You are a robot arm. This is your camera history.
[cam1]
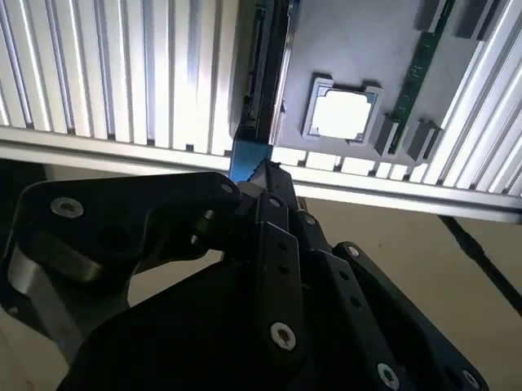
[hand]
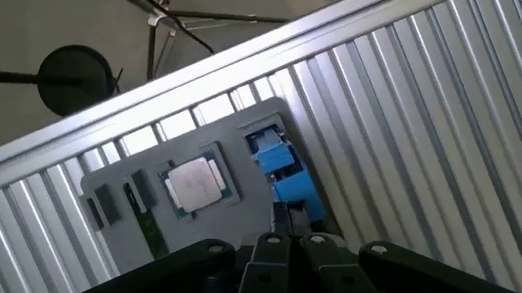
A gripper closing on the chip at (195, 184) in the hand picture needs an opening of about 1.9 in.
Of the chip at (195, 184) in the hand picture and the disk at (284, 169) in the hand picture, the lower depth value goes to the disk.
